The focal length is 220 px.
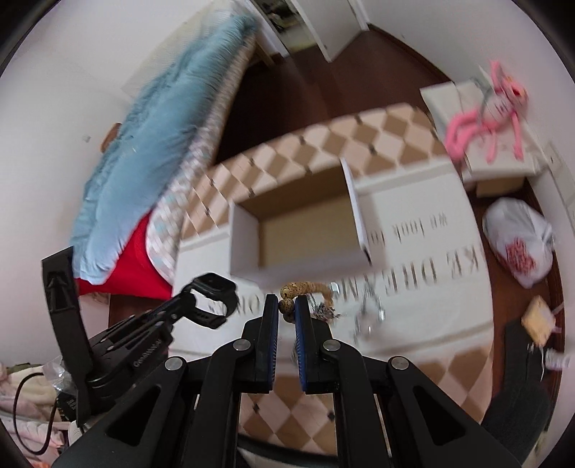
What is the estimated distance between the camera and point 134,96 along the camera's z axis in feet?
5.351

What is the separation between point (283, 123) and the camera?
120.4 cm

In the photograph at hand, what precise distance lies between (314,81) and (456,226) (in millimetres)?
1520

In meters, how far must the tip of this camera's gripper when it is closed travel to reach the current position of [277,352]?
0.207

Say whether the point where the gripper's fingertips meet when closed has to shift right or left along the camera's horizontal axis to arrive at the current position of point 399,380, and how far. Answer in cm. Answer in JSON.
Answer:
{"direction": "right", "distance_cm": 3.4}

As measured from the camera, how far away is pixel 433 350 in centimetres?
20.2

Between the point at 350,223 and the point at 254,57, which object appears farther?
the point at 254,57

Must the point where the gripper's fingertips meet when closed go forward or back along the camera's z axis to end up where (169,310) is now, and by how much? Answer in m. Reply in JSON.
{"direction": "forward", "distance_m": 0.054}

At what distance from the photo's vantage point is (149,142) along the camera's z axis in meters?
0.519

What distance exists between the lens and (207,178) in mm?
535

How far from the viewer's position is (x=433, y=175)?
269mm

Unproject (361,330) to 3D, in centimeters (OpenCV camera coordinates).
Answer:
(9.7, 10.8, 25.6)

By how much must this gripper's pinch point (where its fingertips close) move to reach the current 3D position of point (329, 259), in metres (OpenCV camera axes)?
(0.048, -0.020, 0.120)

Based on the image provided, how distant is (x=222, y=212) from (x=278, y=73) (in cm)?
179.2

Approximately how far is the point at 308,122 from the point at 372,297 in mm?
1130

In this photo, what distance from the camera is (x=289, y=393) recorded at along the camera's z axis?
266 mm

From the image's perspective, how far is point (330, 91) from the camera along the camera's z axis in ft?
3.700

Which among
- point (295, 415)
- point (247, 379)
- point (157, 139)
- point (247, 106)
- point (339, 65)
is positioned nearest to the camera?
point (247, 379)

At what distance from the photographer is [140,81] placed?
1492 millimetres

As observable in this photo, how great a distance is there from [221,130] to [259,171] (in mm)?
448

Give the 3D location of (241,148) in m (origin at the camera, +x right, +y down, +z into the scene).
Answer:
(-0.286, -0.622, 1.313)

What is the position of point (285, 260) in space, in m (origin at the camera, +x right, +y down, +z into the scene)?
(0.000, 0.024, 0.341)

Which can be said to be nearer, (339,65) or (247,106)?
(339,65)

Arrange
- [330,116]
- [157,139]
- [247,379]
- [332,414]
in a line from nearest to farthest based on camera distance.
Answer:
1. [247,379]
2. [332,414]
3. [157,139]
4. [330,116]

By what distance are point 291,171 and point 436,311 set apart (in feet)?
1.095

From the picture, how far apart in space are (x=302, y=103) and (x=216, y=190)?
1.075 m
